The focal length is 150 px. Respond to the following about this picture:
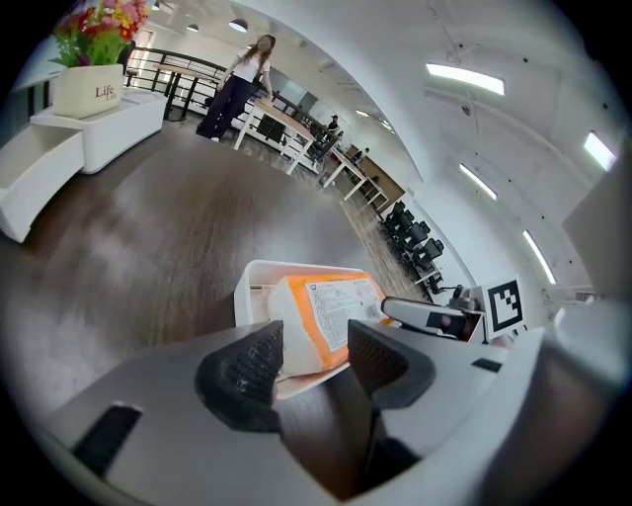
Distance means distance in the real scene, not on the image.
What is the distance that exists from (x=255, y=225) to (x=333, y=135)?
3.56 meters

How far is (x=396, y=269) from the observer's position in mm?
3232

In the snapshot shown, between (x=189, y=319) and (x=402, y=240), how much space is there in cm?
422.6

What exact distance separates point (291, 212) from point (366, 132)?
641.7 cm

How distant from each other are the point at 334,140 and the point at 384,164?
281.9 cm

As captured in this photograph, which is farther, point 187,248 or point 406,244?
point 406,244

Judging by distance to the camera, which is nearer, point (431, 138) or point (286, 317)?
point (286, 317)

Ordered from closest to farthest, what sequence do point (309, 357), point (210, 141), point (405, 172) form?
1. point (309, 357)
2. point (210, 141)
3. point (405, 172)

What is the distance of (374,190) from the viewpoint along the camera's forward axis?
5285mm

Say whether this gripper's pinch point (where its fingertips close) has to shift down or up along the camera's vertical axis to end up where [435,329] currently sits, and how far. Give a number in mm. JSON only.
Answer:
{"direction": "down", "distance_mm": 50}

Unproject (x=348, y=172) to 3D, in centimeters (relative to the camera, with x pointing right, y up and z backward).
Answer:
(128.4, 297.8, -530.3)

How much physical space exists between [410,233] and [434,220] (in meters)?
1.51

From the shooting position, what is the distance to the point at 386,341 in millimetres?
60

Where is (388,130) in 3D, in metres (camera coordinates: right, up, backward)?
(2.651, 4.269, -4.190)

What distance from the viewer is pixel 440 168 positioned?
375.3 cm

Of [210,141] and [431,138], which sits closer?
[210,141]

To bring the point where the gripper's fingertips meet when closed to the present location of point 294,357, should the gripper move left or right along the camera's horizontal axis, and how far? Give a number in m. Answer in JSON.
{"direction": "left", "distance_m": 0.026}

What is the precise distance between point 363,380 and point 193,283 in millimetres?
187

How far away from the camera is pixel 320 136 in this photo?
3203 millimetres

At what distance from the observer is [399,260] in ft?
12.55

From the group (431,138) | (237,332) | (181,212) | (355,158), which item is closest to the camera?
(237,332)

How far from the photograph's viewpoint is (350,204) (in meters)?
3.70

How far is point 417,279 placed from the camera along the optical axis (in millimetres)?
3679

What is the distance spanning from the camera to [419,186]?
14.203 feet

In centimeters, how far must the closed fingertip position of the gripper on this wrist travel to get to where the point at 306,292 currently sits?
4.4

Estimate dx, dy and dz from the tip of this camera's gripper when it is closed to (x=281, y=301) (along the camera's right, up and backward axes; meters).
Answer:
(-0.040, 0.002, -0.030)

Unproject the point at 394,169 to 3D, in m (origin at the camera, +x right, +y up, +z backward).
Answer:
(2.807, 2.824, -4.515)
